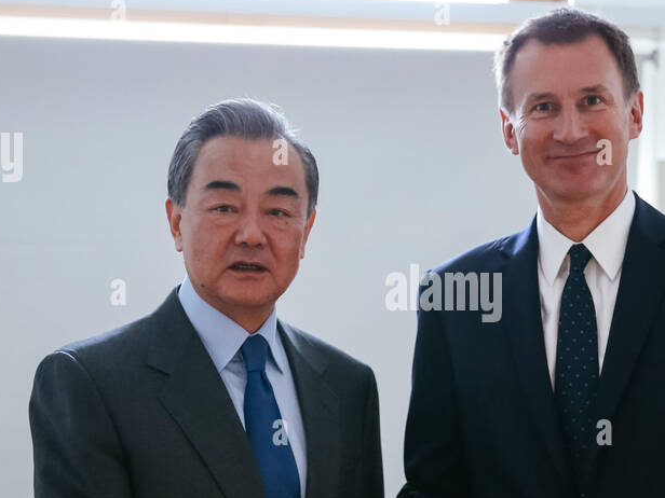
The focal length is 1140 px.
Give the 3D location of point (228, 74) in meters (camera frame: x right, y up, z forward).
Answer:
(-0.27, 0.46, 3.08)

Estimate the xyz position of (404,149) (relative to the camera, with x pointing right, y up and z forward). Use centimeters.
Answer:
(20, 27, 310)

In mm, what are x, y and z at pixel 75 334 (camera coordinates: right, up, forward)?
(-665, -226, 3028)

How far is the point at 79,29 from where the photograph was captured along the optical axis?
309cm

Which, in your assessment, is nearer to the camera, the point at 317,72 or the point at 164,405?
the point at 164,405

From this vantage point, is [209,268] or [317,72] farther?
[317,72]

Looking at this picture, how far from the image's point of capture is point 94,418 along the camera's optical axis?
1742mm

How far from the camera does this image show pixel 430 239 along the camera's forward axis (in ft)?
10.1

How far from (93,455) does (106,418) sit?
0.19ft

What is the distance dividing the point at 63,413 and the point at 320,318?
137cm

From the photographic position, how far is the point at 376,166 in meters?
3.09

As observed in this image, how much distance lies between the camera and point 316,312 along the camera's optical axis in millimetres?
3070

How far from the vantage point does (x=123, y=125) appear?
307 cm

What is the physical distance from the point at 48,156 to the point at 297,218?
4.62ft

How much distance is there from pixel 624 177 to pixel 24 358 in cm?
177

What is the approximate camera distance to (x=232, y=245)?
1.82 m

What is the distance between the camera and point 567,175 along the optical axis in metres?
1.82

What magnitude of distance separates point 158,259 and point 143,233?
0.25ft

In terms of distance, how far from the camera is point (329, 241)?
10.1ft

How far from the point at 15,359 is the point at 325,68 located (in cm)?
111

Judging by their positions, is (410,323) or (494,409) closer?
(494,409)
